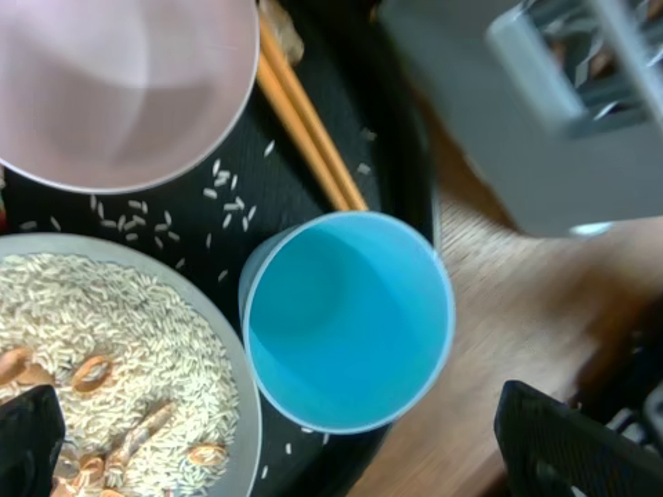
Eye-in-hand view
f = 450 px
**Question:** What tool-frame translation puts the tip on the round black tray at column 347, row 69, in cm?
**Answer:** The hand-frame displacement from the fingertips to the round black tray is 3.4 centimetres right, 5.4 centimetres up and 18.0 centimetres forward.

